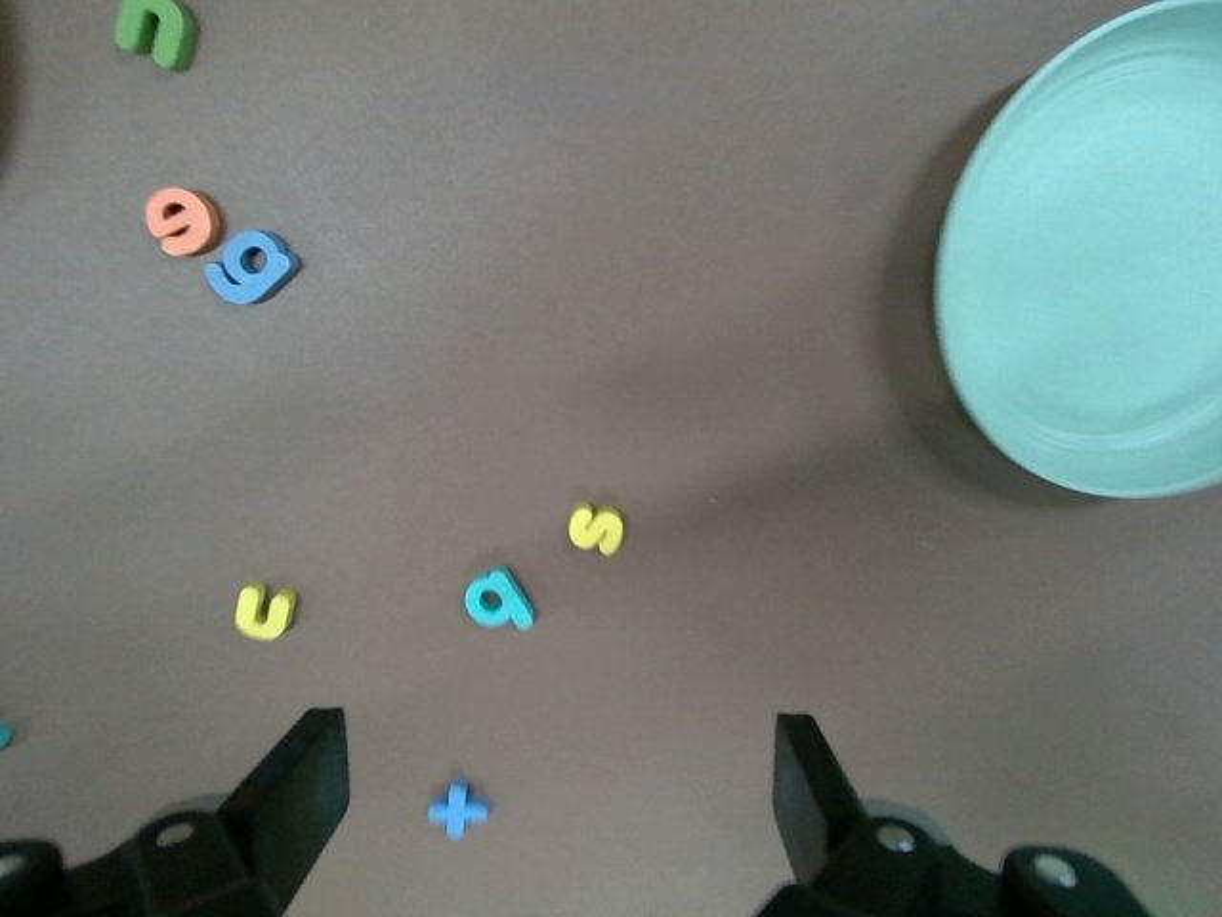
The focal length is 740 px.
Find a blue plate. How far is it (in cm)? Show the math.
Pixel: (1079, 256)
Edge pixels: (1078, 42), (1078, 490)
Size in the image = 490 - 42 = 448 px
Actual size ≈ 18.1 cm
Depth = focal length × actual size / size in the image = 740 × 18.1 / 448 = 29.9 cm
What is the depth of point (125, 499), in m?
0.335
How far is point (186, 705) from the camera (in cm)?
36.2
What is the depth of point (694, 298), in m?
0.323
